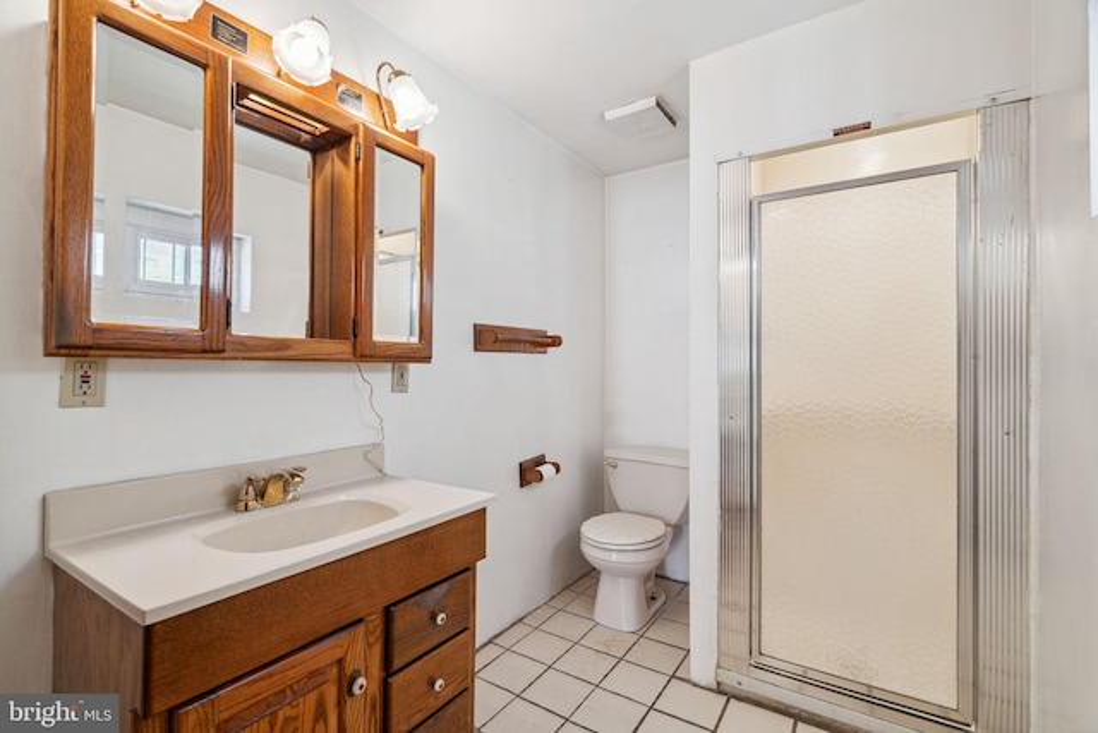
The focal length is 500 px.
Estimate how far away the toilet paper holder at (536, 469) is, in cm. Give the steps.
Edge pixels: (518, 479), (560, 465)
Real span ≈ 20.5 cm
Apparent span = √((560 − 518)² + (479 − 465)²) = 44 px
Distance = focal length × real span ÷ apparent span = 500 × 20.5 ÷ 44 = 233.0 cm
